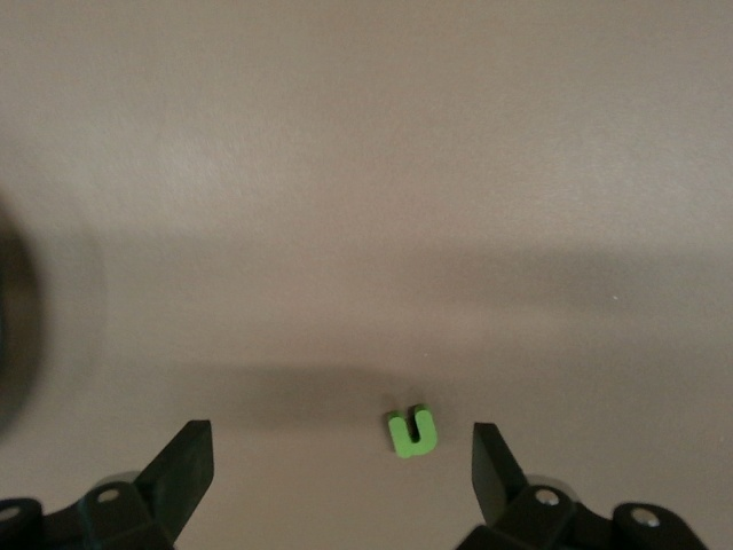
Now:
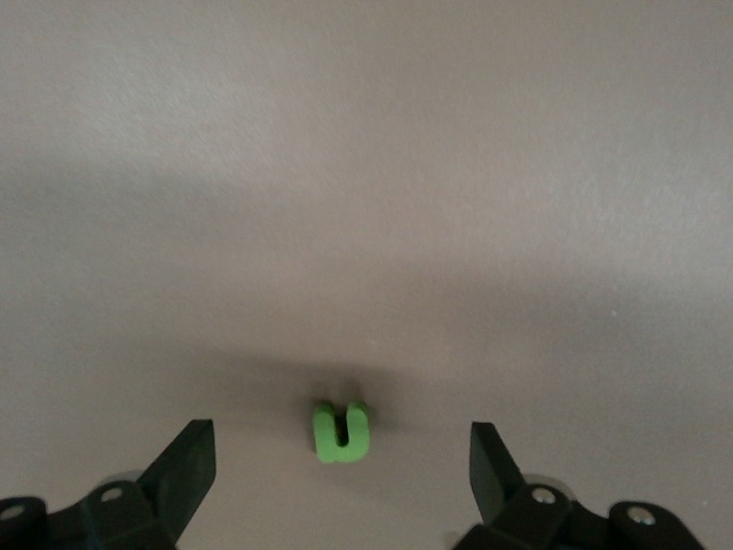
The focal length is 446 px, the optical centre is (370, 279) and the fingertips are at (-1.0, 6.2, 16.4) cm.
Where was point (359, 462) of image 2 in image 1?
[431, 453]
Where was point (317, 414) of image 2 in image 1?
[391, 418]
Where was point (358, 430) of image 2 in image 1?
[426, 426]
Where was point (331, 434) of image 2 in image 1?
[405, 433]
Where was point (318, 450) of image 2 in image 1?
[397, 449]
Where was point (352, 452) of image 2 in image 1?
[424, 445]
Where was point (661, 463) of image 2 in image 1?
[678, 413]
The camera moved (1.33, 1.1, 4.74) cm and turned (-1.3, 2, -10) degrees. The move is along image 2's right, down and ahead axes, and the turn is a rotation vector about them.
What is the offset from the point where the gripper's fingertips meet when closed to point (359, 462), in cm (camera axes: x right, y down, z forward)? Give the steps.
In image 1: (431, 453)
Lens distortion: small
Without the rotation = (431, 453) rotated by (1.3, -2, 10) degrees = (385, 447)
Disparity in x = 385 - 359 = 26 px
Pixels from centre = 385 - 370 = 15 px
Depth = (focal length × move right - pixels from centre × move ahead) / disparity = (446 × 1.33 - 15 × 4.74) / 26 = (593.18 - 71.1) / 26 = 522.08 / 26 = 20.1 cm
Right of the camera = (x - centre x) × depth / focal length = (359 - 370) × 20.1 / 446 = -0.5 cm
Down from the camera = (y - centre y) × depth / focal length = (462 - 279) × 20.1 / 446 = 8.2 cm
From the fingertips = (right, down, depth) - fingertips = (-0.5, 8.2, 20.1) - (-1.0, 6.2, 16.4) = (0.5, 2.0, 3.7) cm
Between the fingers? no
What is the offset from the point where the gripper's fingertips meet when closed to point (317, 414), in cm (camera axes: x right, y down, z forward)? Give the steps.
In image 1: (391, 418)
Lens distortion: small
Without the rotation = (391, 418) rotated by (1.3, -2, 10) degrees = (352, 407)
Disparity in x = 352 - 317 = 35 px
Pixels from centre = 352 - 370 = -18 px
Depth = (focal length × move right - pixels from centre × move ahead) / disparity = (446 × 1.33 - (-18) × 4.74) / 35 = (593.18 - (-85.32)) / 35 = 678.5 / 35 = 19.4 cm
Right of the camera = (x - centre x) × depth / focal length = (317 - 370) × 19.4 / 446 = -2.3 cm
Down from the camera = (y - centre y) × depth / focal length = (414 - 279) × 19.4 / 446 = 5.9 cm
From the fingertips = (right, down, depth) - fingertips = (-2.3, 5.9, 19.4) - (-1.0, 6.2, 16.4) = (-1.3, -0.3, 3.0) cm
Between the fingers? no
